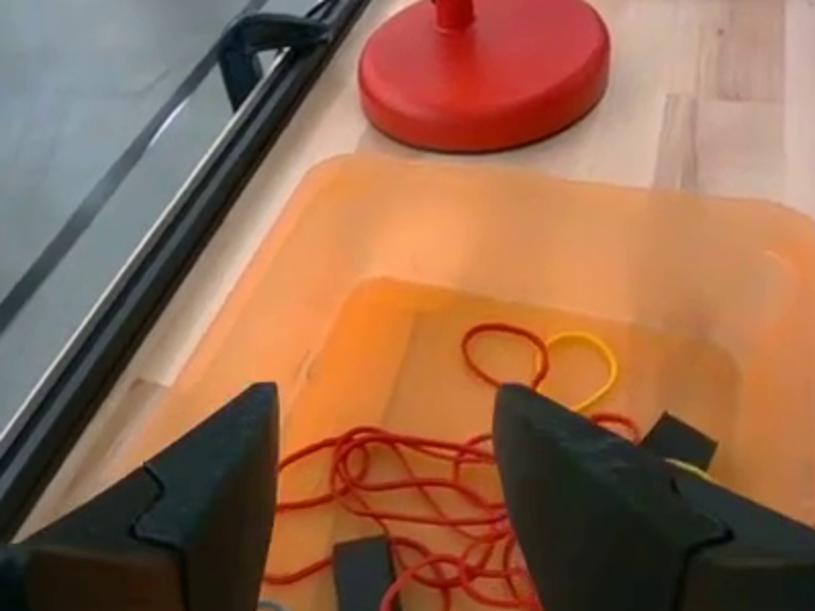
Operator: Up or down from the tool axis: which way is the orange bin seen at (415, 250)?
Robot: Down
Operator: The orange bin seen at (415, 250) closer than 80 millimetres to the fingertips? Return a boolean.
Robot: False
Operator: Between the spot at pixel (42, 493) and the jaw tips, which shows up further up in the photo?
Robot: The jaw tips
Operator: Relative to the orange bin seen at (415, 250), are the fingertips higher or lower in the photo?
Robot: Lower
